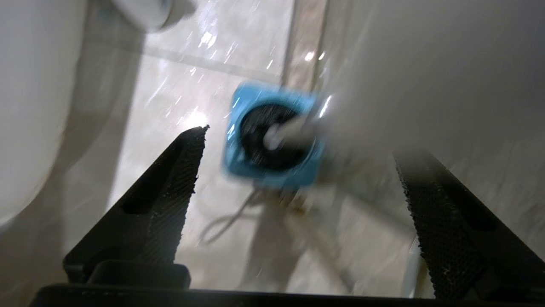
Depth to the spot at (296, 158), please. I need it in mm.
Roughly 292 millimetres.
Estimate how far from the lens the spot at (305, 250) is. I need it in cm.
It's roughly 49.8 centimetres from the lens.
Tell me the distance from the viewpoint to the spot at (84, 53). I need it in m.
Roughly 0.396 metres.
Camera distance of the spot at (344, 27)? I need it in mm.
The spot at (344, 27) sits about 423 millimetres away.
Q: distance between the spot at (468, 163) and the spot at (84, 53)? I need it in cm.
The distance is about 64.7 centimetres.
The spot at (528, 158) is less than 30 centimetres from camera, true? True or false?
false
